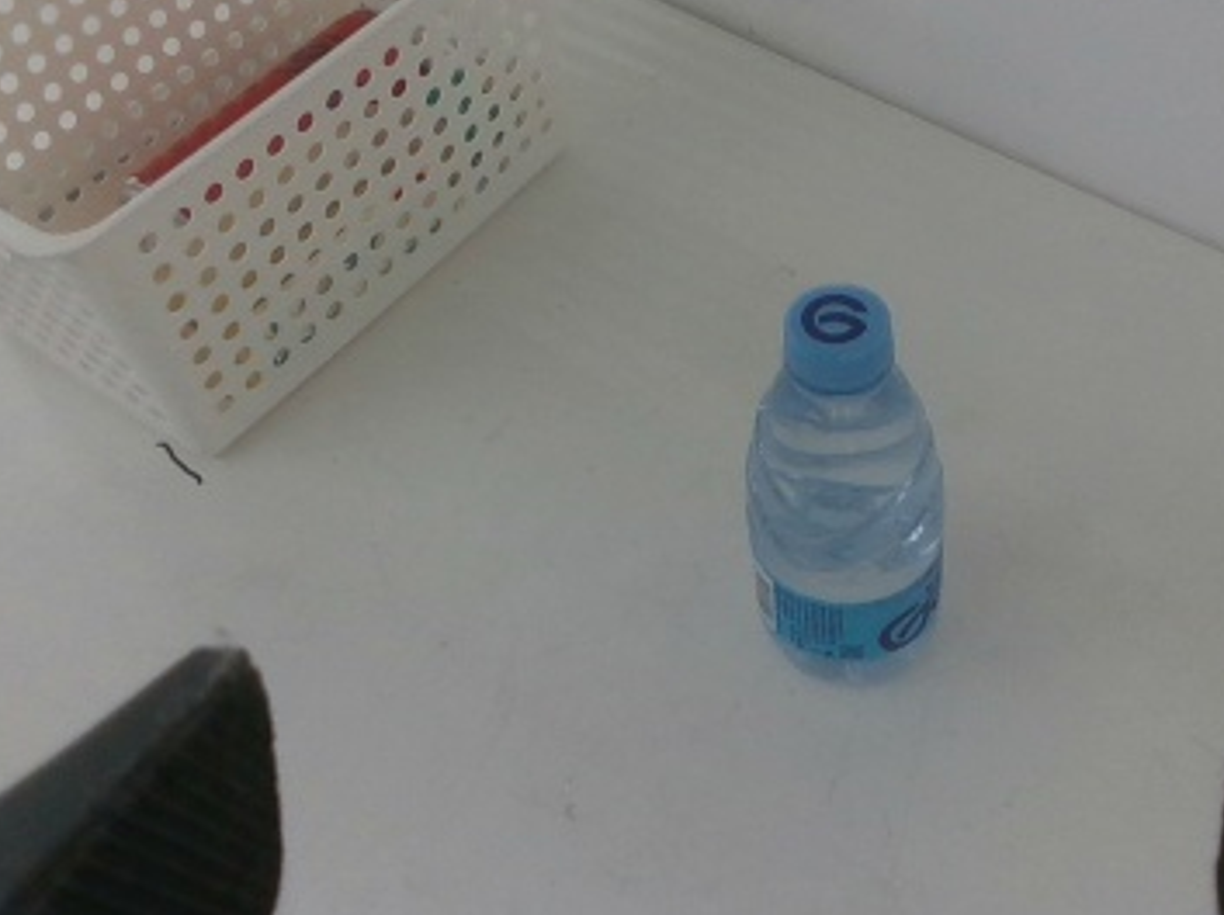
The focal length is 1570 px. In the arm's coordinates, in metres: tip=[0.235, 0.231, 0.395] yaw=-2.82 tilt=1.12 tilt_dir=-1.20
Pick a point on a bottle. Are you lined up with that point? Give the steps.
Bottle: pixel (851, 490)
Where the gripper would land if lowered vertically: below the picture
Error right in the picture: about 0.023 m
Error up in the picture: about 0.239 m
Picture right, in the arm's axes = (cos(yaw), sin(yaw)) = (cos(-2.82), sin(-2.82)) = (-0.949, -0.316)
Picture up, in the arm's axes = (-sin(yaw), cos(yaw)) = (0.316, -0.949)
Move = error right * picture right + error up * picture up = 0.023 * (-0.949, -0.316) + 0.239 * (0.316, -0.949) = (0.054, -0.234) m
Goal = tip + move = (0.235, 0.231) + (0.054, -0.234) = (0.289, -0.003) m
Distance to move = sqrt(0.054^2 + (-0.234)^2) = 0.240 m
Lined up (within 0.02 m)? 0.240 >= 0.02, so no
